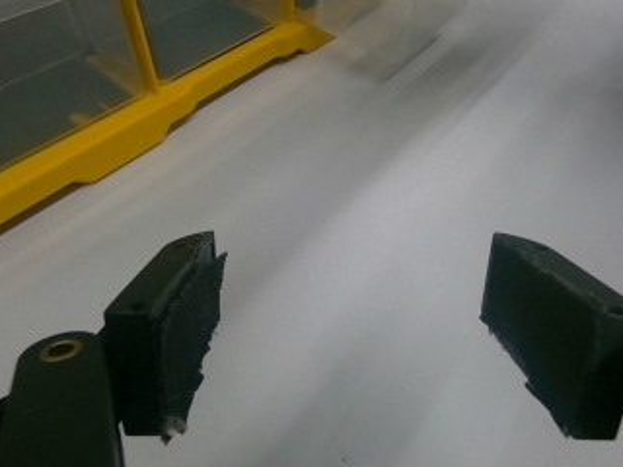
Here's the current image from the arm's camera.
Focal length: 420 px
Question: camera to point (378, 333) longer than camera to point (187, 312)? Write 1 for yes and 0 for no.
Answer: 1

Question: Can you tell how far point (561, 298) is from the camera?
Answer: 0.075 m

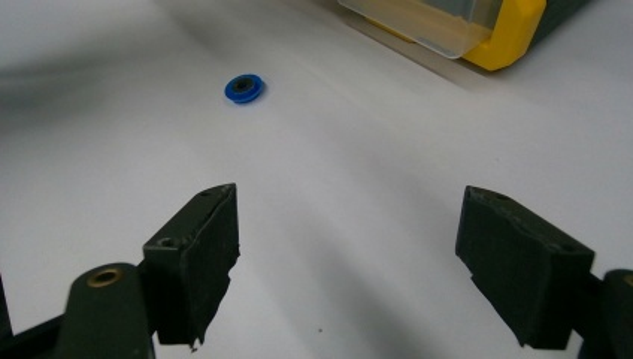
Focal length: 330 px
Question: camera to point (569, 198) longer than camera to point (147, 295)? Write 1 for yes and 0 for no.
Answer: 1

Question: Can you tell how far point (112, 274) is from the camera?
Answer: 0.064 m

